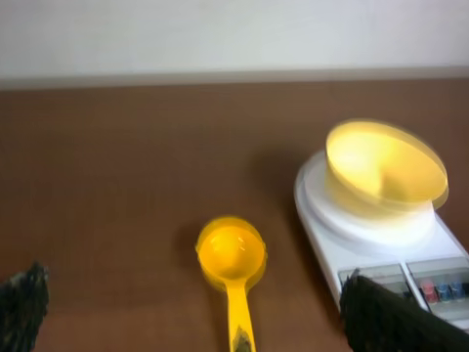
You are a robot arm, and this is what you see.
Query: Is the pale yellow bowl at (385,165) less than 0.2 m wide from edge to edge? True or false?
Result: True.
Query: in this photo, which way does the white scale at (406,252) have to slide to end up at the bright yellow scoop at (231,244): right or left?
Result: left
Query: quick one: in the image, would the white scale at (406,252) go down or up to get to the pale yellow bowl at (385,165)?
Result: up
Query: Tell me whether the pale yellow bowl at (385,165) is left or right of the bright yellow scoop at (231,244) in the image.
Result: right
Query: To head to the pale yellow bowl at (385,165), should the bright yellow scoop at (231,244) move down or up in the image?
Result: up
